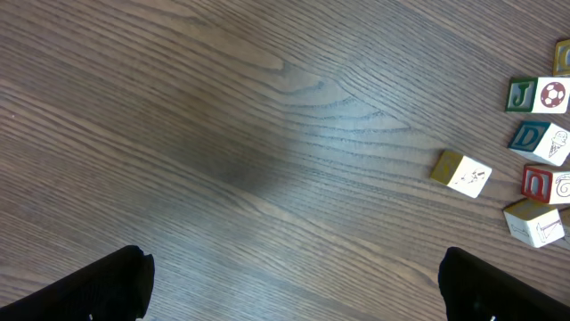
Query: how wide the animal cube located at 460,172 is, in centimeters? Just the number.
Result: 2.9
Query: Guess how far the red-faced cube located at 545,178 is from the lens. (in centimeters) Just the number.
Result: 26.4
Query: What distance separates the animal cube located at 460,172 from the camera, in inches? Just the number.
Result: 9.8
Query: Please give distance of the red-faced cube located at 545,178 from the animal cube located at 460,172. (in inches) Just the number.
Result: 3.5
